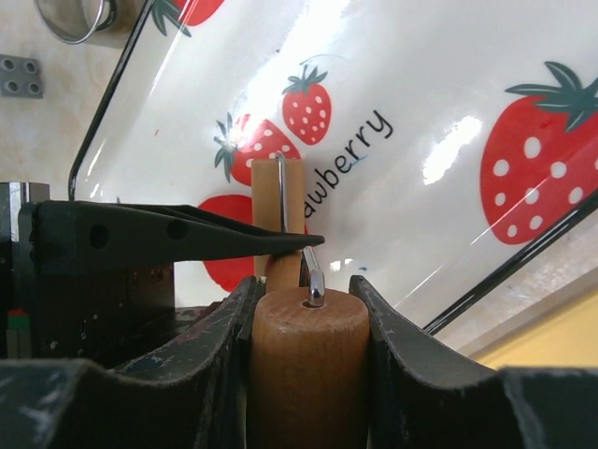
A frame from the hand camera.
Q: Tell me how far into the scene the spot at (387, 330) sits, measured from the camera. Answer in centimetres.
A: 9.1 cm
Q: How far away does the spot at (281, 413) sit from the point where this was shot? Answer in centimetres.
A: 9.3 cm
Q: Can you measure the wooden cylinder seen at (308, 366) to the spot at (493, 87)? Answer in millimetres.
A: 169 mm
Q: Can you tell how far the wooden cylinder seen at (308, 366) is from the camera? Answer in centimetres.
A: 9.2 cm
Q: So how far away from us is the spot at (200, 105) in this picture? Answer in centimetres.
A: 27.3 cm
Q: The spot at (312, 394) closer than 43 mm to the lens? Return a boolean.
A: false
